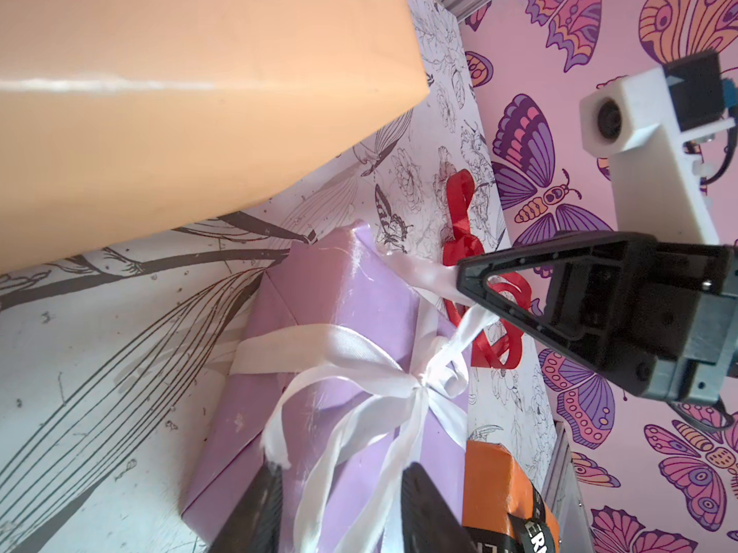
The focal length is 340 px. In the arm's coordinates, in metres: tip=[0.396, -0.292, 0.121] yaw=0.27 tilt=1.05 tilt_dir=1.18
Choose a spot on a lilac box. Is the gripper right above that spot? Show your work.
Lilac box: at (332, 283)
Where the gripper would land: (182, 445)
Offset right in the picture ≈ 0.029 m
Offset up in the picture ≈ 0.068 m
Picture right, in the arm's axes = (cos(yaw), sin(yaw)) = (cos(0.27), sin(0.27)) = (0.964, 0.267)
Picture up, in the arm's axes = (-sin(yaw), cos(yaw)) = (-0.267, 0.964)
Move = offset right · picture right + offset up · picture up = 0.029 · (0.964, 0.267) + 0.068 · (-0.267, 0.964) = (0.010, 0.073) m
Target = tip + move = (0.396, -0.292) + (0.010, 0.073) = (0.406, -0.219) m
Length of the move = √(0.010² + 0.073²) = 0.074 m
Lined up (within 0.02 m)? 0.074 ≥ 0.02, so no
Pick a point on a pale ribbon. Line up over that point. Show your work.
Pale ribbon: at (326, 351)
Where the gripper would land: (182, 445)
Offset right in the picture ≈ 0.024 m
Offset up in the picture ≈ 0.038 m
Picture right, in the arm's axes = (cos(yaw), sin(yaw)) = (cos(0.27), sin(0.27)) = (0.964, 0.267)
Picture up, in the arm's axes = (-sin(yaw), cos(yaw)) = (-0.267, 0.964)
Move = offset right · picture right + offset up · picture up = 0.024 · (0.964, 0.267) + 0.038 · (-0.267, 0.964) = (0.013, 0.043) m
Target = tip + move = (0.396, -0.292) + (0.013, 0.043) = (0.409, -0.249) m
Length of the move = √(0.013² + 0.043²) = 0.045 m
Lined up already (within 0.02 m)? 0.045 ≥ 0.02, so no
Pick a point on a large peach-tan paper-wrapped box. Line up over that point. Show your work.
Large peach-tan paper-wrapped box: at (83, 119)
Where the gripper would land: (182, 445)
Offset right in the picture ≈ -0.072 m
Offset up in the picture ≈ 0.062 m
Picture right, in the arm's axes = (cos(yaw), sin(yaw)) = (cos(0.27), sin(0.27)) = (0.964, 0.267)
Picture up, in the arm's axes = (-sin(yaw), cos(yaw)) = (-0.267, 0.964)
Move = offset right · picture right + offset up · picture up = -0.072 · (0.964, 0.267) + 0.062 · (-0.267, 0.964) = (-0.086, 0.041) m
Target = tip + move = (0.396, -0.292) + (-0.086, 0.041) = (0.310, -0.251) m
Length of the move = √((-0.086)² + 0.041²) = 0.095 m
Lined up already (within 0.02 m)? 0.095 ≥ 0.02, so no
